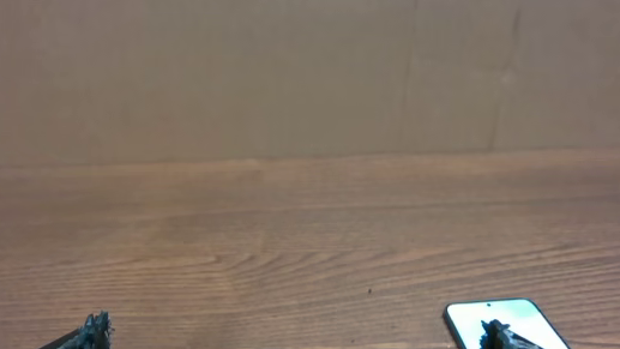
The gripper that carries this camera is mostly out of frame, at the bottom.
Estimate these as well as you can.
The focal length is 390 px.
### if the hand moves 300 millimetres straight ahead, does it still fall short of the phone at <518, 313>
no

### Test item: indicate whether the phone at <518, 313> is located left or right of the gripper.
The phone at <518, 313>? right.

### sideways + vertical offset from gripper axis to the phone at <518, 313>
Move 176 millimetres right and 142 millimetres down.

